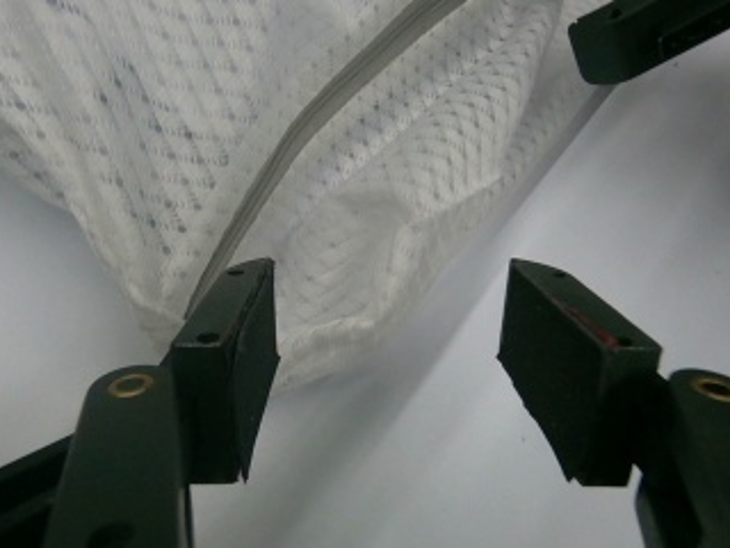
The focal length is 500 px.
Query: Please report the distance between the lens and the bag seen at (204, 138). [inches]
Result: About 5.9 inches
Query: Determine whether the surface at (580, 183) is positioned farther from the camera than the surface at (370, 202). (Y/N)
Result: Y
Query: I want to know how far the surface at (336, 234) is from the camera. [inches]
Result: About 6.4 inches
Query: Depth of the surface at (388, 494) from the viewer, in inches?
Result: About 5.8 inches
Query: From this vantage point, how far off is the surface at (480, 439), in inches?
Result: About 6.3 inches
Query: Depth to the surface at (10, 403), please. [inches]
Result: About 5.4 inches
